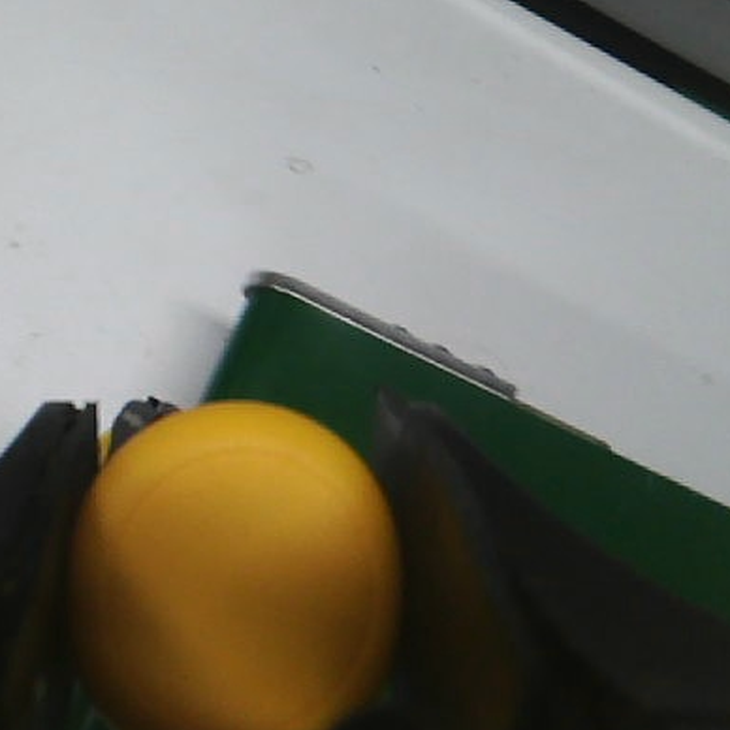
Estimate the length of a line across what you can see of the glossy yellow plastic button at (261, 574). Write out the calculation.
Real size: about 3.6 cm
Opposite edges: (72, 574), (397, 574)
Size in pixels = 397 - 72 = 325 px
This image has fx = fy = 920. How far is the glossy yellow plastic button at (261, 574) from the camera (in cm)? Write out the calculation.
Distance from the camera = focal length * real size / size in pixels = 920 * 3.6 / 325 = 10.2 cm
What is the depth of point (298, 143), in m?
0.35
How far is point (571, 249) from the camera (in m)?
0.36
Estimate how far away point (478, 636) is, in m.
0.08
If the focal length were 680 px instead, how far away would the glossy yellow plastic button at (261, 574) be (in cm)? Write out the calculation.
Distance from the camera = focal length * real size / size in pixels = 680 * 3.6 / 325 = 7.5 cm
